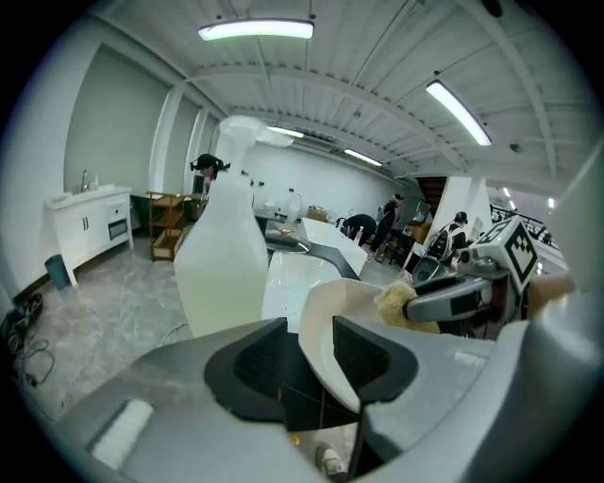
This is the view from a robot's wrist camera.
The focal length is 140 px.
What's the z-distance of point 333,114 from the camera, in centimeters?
236.7 centimeters
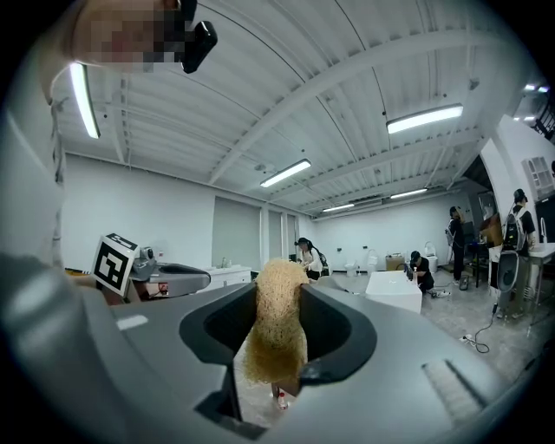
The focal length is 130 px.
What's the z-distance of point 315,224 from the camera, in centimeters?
540.8 centimeters
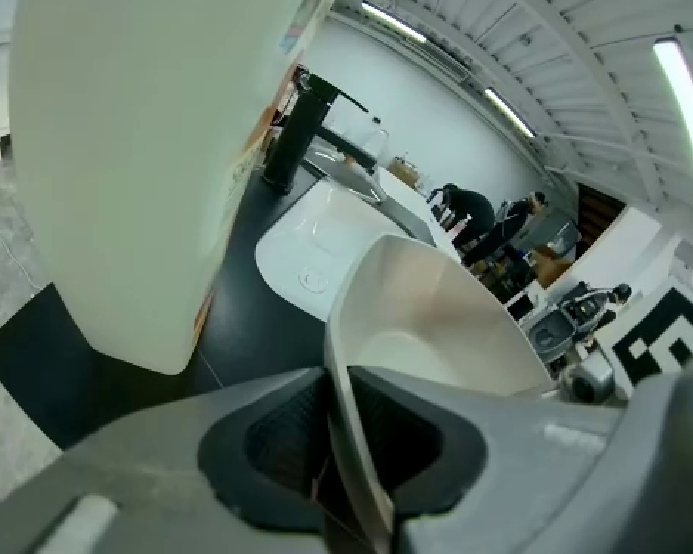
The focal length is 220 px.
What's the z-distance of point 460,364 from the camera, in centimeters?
24.9 centimeters
